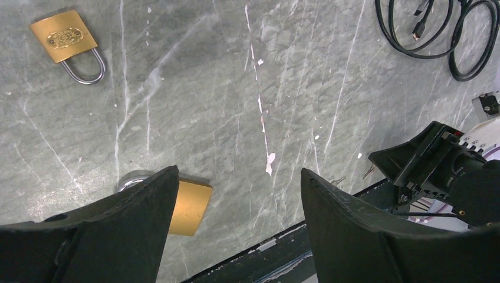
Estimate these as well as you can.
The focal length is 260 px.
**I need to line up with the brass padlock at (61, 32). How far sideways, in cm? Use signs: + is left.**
+14.8

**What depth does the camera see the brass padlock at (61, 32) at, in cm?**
20.5

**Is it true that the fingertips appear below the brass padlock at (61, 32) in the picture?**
yes

